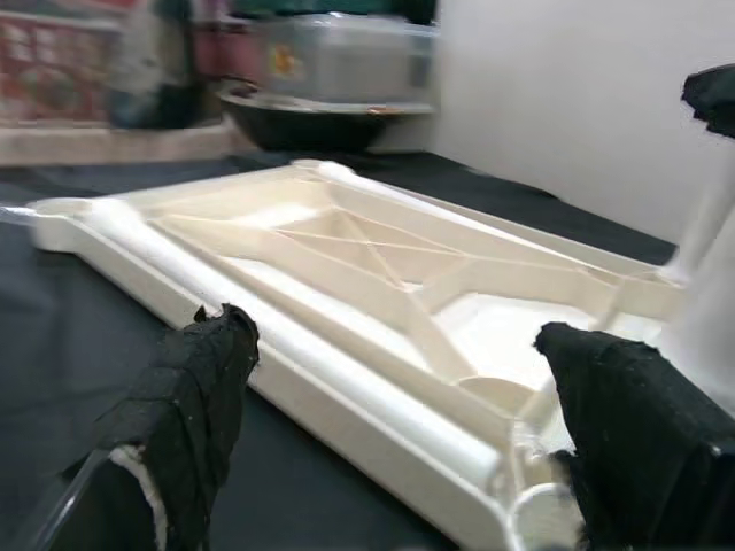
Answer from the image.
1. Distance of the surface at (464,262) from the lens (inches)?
16.1 inches
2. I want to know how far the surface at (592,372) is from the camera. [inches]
3.3 inches
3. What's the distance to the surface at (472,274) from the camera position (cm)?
40.6 centimeters
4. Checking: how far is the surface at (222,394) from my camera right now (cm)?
8.0 centimeters
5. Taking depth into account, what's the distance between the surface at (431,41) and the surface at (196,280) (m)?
0.698 meters
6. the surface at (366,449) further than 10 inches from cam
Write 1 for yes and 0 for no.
0
